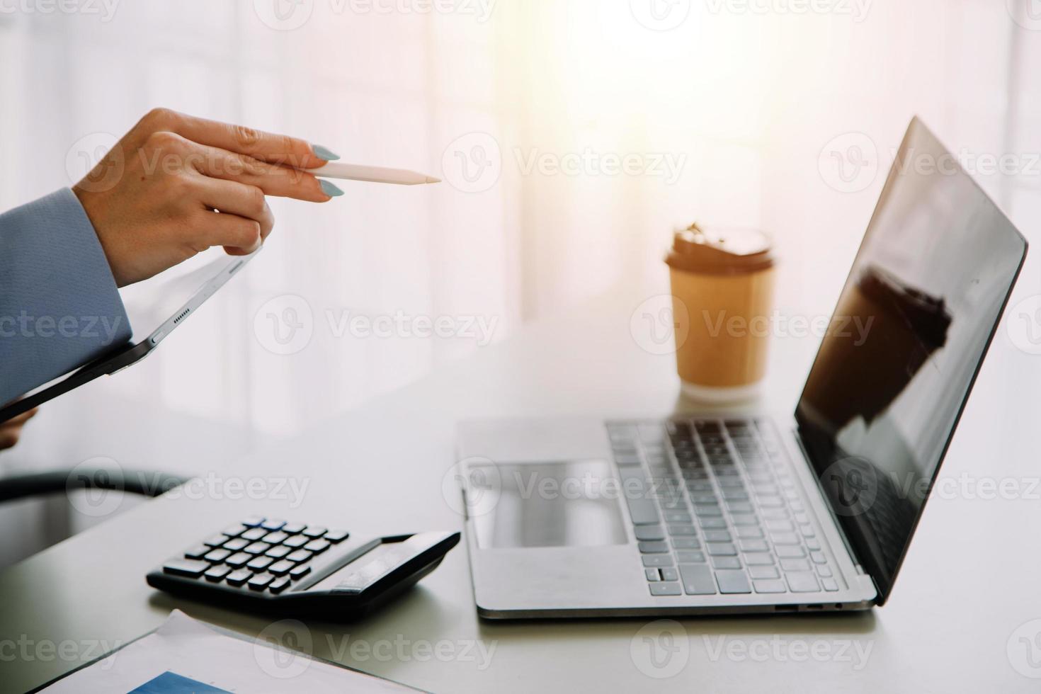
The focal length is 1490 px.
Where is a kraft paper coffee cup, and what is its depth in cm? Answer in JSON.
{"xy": [721, 310], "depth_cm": 103.3}
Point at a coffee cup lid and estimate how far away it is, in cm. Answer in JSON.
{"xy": [720, 251], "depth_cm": 102.2}
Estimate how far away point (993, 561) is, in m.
0.804
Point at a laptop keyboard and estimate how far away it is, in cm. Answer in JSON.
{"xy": [717, 509], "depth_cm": 85.8}
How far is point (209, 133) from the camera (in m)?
0.849
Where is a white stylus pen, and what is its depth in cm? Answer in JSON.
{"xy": [372, 174], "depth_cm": 83.2}
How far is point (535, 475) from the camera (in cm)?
91.8
